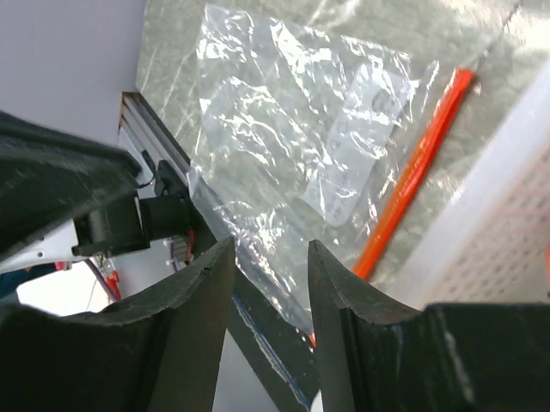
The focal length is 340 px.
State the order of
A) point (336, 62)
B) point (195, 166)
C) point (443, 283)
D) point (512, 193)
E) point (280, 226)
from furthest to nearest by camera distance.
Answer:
point (195, 166) → point (280, 226) → point (336, 62) → point (443, 283) → point (512, 193)

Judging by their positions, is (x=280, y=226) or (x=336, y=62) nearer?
(x=336, y=62)

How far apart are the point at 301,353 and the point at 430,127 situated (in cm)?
26.6

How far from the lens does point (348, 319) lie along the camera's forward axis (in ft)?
0.219

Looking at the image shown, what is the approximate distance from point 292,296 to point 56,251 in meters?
0.276

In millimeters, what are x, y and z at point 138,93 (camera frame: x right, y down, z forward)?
(-261, -204, 614)

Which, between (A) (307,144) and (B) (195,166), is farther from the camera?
(B) (195,166)

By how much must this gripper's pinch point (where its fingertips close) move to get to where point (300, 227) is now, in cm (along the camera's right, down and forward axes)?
(2.4, 0.5, 19.2)

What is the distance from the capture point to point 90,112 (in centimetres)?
62.5

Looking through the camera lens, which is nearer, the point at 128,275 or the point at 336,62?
the point at 336,62

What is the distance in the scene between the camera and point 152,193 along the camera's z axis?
0.582 metres

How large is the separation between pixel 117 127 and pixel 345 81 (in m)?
0.558

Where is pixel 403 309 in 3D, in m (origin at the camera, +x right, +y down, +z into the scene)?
(0.027, 0.023, 0.074)

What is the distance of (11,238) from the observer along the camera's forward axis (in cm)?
13.7

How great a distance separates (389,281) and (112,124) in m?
0.621

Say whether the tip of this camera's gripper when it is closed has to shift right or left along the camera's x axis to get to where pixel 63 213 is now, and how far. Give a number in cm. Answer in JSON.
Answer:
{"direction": "left", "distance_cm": 8.4}

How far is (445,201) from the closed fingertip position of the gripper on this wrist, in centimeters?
14.5

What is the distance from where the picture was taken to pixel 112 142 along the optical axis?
692 mm

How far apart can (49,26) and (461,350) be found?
66.0 cm

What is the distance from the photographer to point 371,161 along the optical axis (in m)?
0.270

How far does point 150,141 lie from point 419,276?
0.536 m

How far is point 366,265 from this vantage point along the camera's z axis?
27.8 cm

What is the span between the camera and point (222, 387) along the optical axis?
507 millimetres

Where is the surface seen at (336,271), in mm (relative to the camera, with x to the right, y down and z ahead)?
(17, 20, 102)

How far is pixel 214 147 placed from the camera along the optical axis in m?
0.437

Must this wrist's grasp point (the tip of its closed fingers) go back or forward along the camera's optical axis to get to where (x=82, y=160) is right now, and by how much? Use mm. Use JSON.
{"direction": "back", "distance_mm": 25}

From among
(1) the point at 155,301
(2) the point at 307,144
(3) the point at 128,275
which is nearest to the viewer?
(1) the point at 155,301
